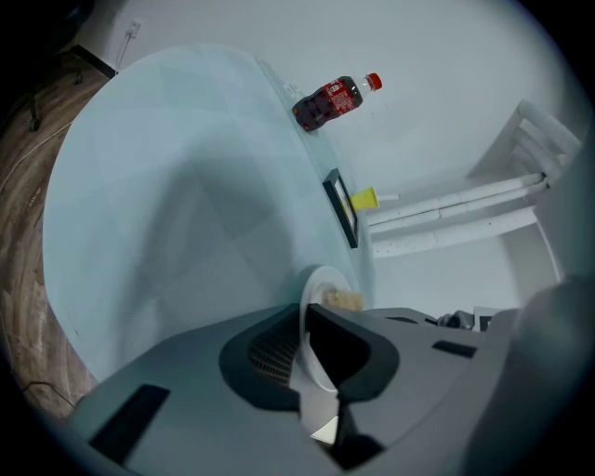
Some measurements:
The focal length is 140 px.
For this image, determine the depth of the spot at (244, 160). (in inches) Roughly is fine. Format: JSON
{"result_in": 4}
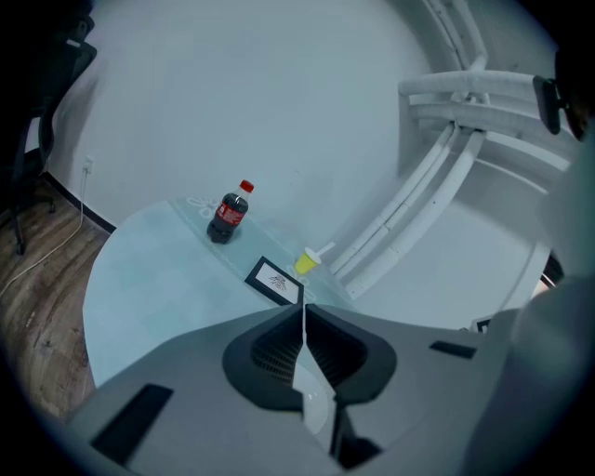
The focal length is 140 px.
For this image, determine the depth of the spot at (237, 246). (in inches) Roughly is fine. Format: JSON
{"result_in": 14}
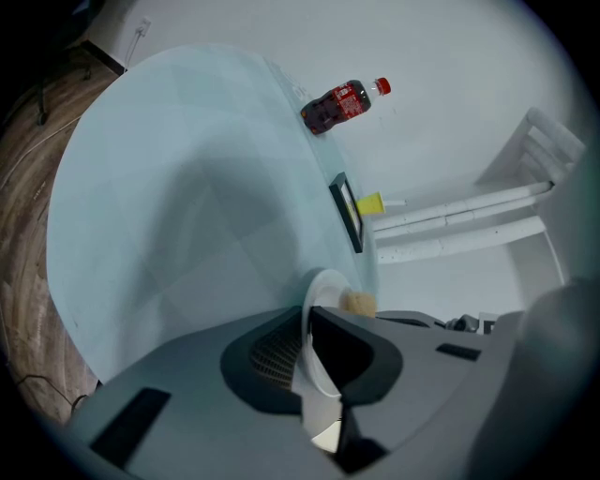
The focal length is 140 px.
For this image, determine the depth of the spot at (323, 114). (in inches) Roughly is fine. Format: JSON
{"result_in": 8}
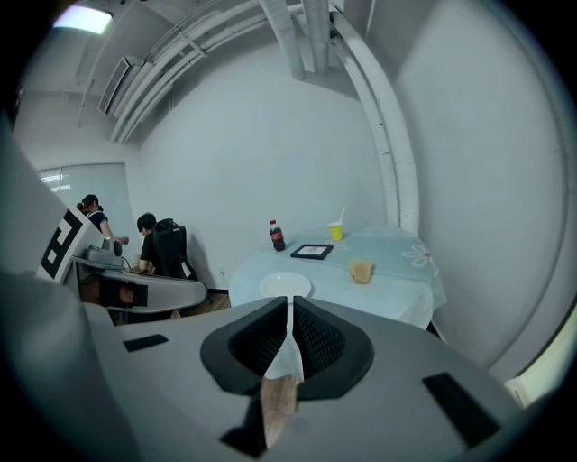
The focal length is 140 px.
For this image, determine the depth of the spot at (223, 259). (in inches) Roughly is fine. Format: JSON
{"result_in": 58}
